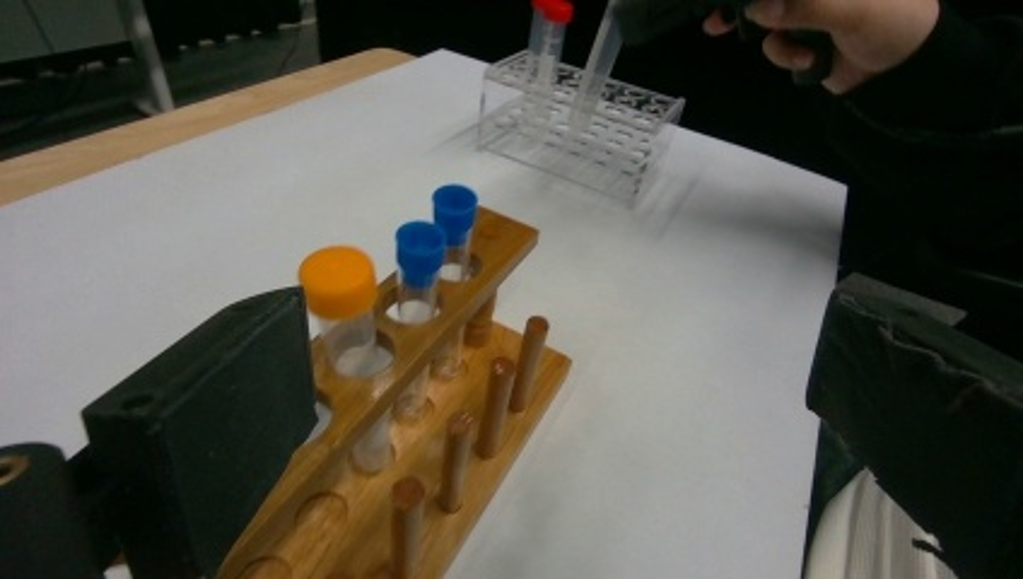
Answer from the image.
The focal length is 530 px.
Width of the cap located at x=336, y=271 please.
0.8 in.

